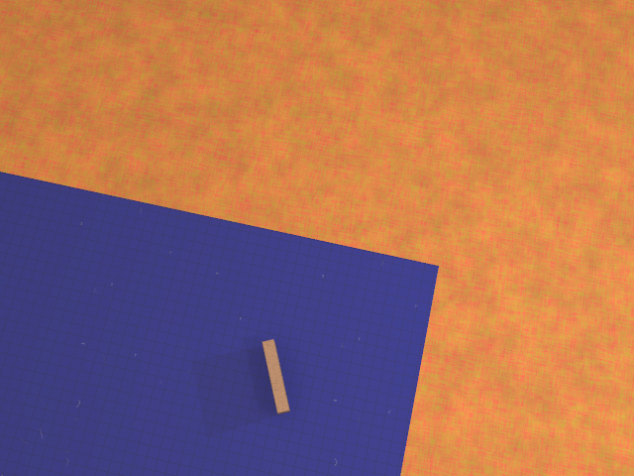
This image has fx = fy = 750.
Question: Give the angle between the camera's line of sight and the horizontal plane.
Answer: 75°

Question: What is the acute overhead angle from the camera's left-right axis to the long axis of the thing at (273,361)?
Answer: 77°

